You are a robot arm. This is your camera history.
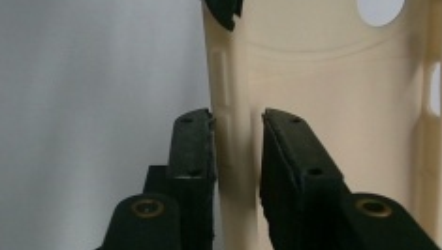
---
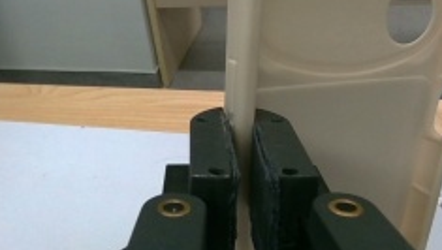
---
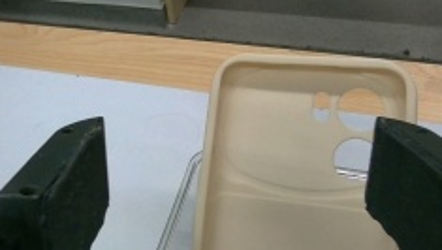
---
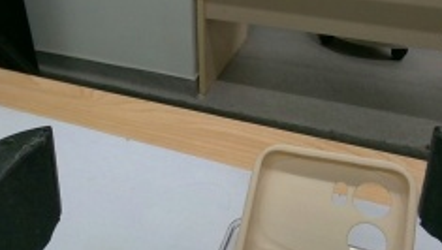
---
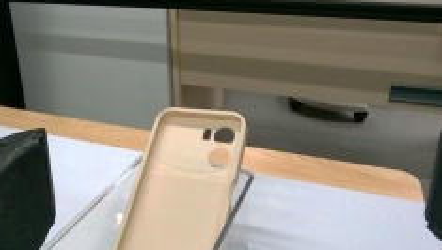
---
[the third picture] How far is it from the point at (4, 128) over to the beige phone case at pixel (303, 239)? My estimate is 0.243 m.
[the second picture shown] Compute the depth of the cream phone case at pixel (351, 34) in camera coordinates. 0.098 m or so.
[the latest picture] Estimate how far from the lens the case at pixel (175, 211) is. Somewhere near 0.312 m.
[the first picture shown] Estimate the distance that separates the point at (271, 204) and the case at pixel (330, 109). The distance is about 0.043 m.
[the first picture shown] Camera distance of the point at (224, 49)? Maybe 0.087 m.
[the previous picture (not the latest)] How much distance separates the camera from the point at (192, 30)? About 1.476 m from the camera.
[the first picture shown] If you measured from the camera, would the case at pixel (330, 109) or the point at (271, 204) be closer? It's the point at (271, 204).
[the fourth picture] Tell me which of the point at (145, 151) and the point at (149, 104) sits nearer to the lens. The point at (145, 151) is nearer the lens.
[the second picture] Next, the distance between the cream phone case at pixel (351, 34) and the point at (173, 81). Roughly 1.524 m in a straight line.
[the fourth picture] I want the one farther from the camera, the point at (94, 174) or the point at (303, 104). The point at (303, 104) sits farther back.
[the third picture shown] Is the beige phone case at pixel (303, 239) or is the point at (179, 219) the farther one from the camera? The farther one is the point at (179, 219).
